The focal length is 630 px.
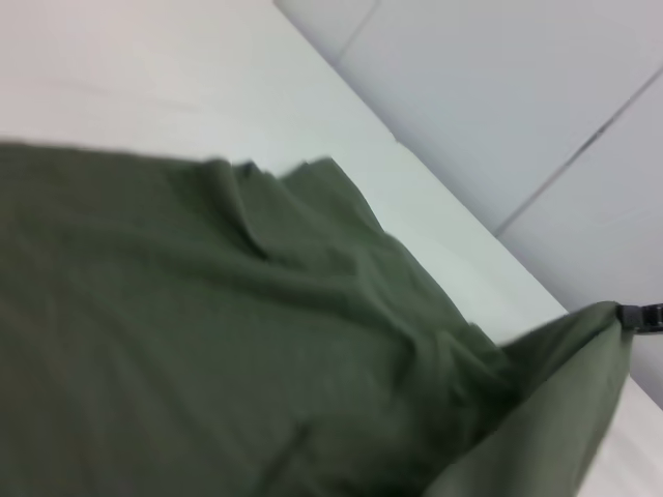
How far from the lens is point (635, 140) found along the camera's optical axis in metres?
0.87

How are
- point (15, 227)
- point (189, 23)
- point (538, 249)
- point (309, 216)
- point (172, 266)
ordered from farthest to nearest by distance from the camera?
point (538, 249) → point (189, 23) → point (309, 216) → point (172, 266) → point (15, 227)

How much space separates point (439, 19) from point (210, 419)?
839mm

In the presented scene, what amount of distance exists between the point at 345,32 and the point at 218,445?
897 mm

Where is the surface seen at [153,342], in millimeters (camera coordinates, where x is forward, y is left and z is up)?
(332, 90, -47)

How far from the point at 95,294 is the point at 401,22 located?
2.717 ft

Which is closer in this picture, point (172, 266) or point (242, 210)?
point (172, 266)

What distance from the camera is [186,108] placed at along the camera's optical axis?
571mm

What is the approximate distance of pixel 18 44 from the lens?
465mm

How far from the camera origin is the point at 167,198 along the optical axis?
0.44m

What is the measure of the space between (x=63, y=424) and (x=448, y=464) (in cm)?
25.6

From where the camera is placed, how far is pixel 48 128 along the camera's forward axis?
412mm

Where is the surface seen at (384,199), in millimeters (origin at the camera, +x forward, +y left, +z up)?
(736, -70, 63)

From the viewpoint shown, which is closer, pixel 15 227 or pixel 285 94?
pixel 15 227

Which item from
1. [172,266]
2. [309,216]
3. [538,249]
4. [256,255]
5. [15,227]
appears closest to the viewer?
[15,227]

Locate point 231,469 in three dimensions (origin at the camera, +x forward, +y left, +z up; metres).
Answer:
(0.302, 0.044, -0.103)

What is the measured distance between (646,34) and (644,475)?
1.862 feet

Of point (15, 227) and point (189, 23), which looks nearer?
point (15, 227)

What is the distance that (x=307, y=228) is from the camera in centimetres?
53.5

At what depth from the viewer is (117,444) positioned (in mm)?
274

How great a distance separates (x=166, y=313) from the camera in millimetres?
355

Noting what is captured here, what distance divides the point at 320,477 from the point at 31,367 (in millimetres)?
155

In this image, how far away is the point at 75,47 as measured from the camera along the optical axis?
1.701 ft
